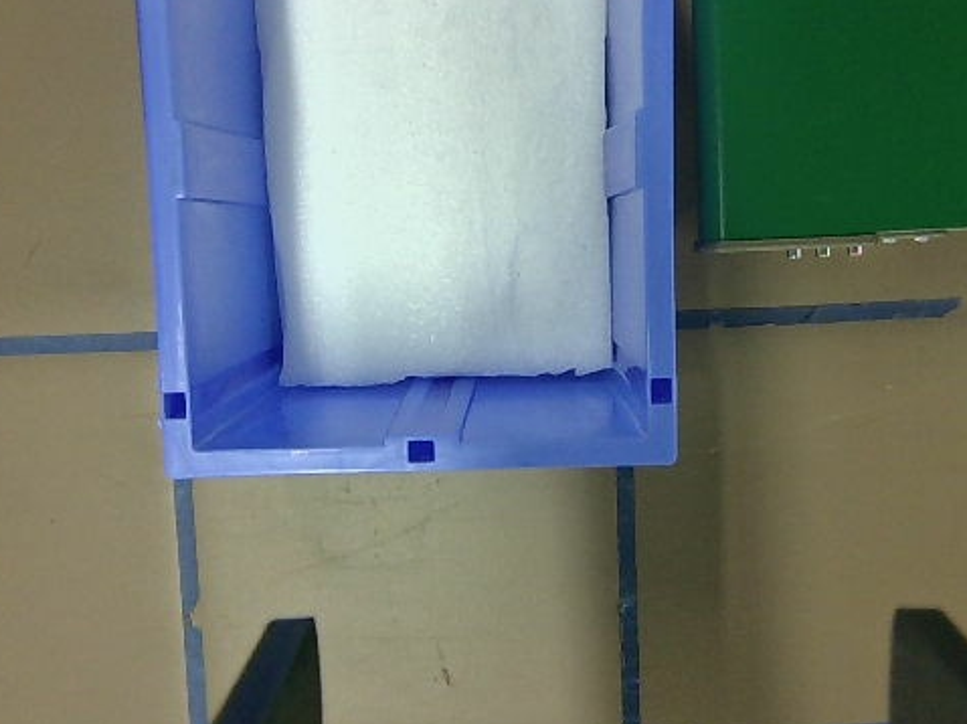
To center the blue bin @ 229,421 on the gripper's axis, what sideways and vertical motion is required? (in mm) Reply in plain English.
Shift 142 millimetres left and 21 millimetres down.

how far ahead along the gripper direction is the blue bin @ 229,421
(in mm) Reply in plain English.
243 millimetres more.

